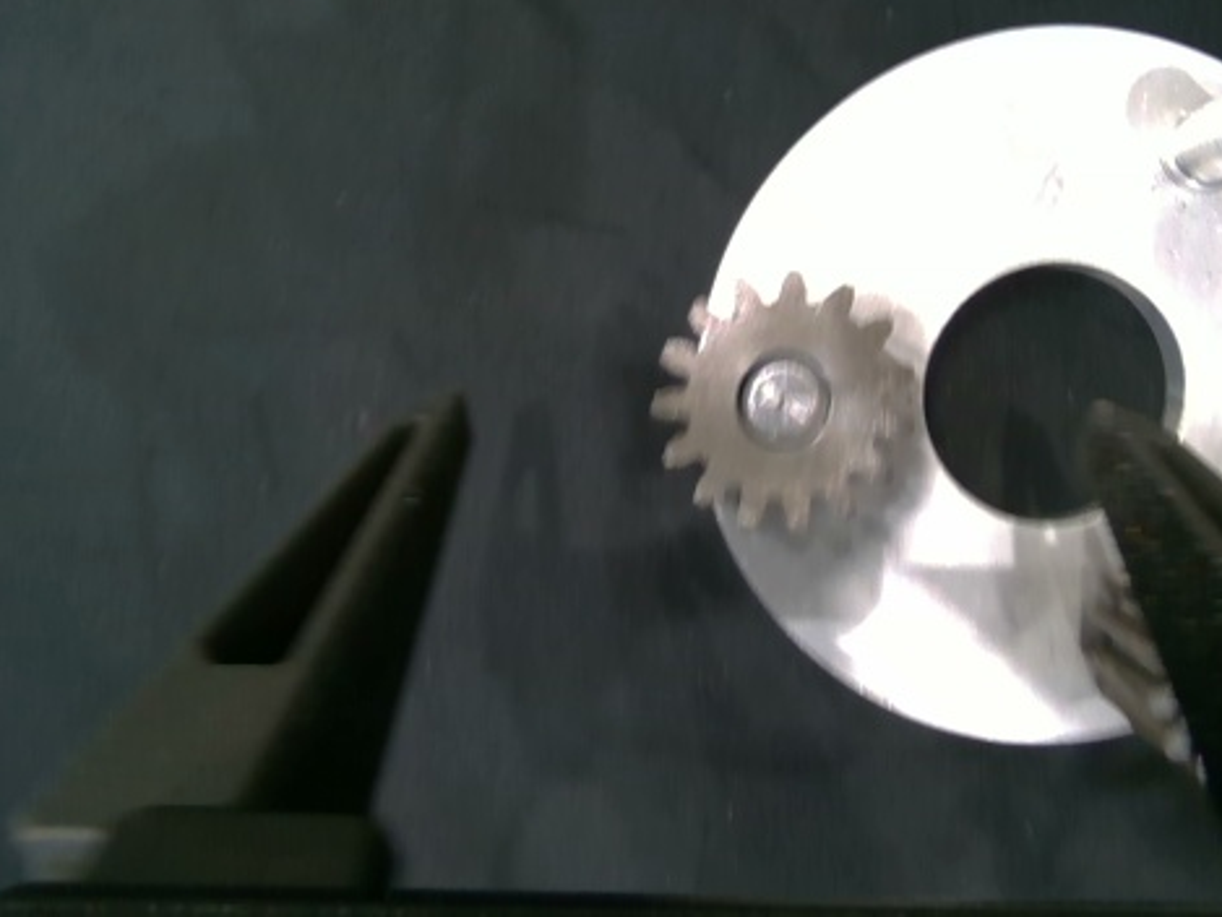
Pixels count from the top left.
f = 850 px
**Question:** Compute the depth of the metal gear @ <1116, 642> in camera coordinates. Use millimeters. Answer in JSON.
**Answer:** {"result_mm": 163}

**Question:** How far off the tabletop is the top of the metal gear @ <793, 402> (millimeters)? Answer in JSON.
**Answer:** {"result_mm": 19}

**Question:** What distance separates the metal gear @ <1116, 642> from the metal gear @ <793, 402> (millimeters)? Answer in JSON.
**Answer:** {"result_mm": 79}

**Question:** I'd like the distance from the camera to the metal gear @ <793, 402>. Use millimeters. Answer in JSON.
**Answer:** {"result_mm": 151}

